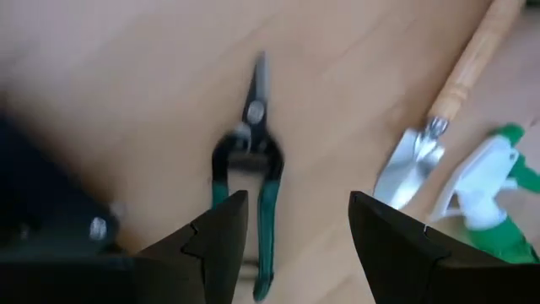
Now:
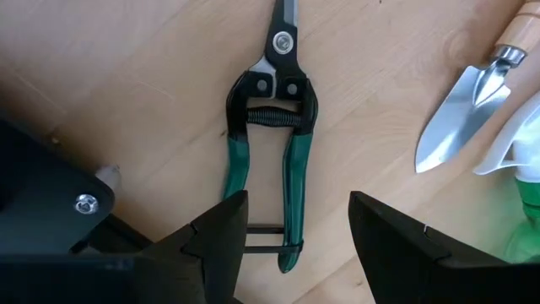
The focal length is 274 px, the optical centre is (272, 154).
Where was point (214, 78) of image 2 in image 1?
[204, 138]
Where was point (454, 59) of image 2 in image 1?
[393, 127]
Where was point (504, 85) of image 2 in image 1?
[439, 146]
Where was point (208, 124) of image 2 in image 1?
[198, 173]
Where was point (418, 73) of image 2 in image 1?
[366, 135]
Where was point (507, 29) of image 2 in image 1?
[434, 104]
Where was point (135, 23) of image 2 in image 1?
[149, 100]
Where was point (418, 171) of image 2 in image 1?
hidden
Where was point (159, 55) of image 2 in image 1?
[163, 121]
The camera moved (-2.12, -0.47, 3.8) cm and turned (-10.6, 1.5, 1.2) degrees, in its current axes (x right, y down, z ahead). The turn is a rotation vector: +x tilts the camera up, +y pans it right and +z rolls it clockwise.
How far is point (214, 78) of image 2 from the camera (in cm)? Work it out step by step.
Same point in image 1: (204, 138)
Lens distortion: small
Corrected for the turn = (204, 138) rotated by (10.6, -1.5, -1.2) degrees = (193, 87)
Parallax in x = 193 - 214 = -21 px
Pixels from centre = 193 - 272 = -79 px
Depth = (focal length × move right - pixels from centre × move ahead) / parallax = (274 × (-2.12) - (-79) × 3.8) / (-21) = (-580.88 - (-300.2)) / (-21) = -280.68 / (-21) = 13.4 cm
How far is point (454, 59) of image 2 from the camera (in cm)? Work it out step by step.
Same point in image 1: (393, 127)
Lens distortion: small
Corrected for the turn = (393, 127) rotated by (10.6, -1.5, -1.2) degrees = (388, 72)
Parallax in x = 388 - 454 = -66 px
Pixels from centre = 388 - 272 = 116 px
Depth = (focal length × move right - pixels from centre × move ahead) / parallax = (274 × (-2.12) - 116 × 3.8) / (-66) = (-580.88 - 440.8) / (-66) = -1021.68 / (-66) = 15.5 cm
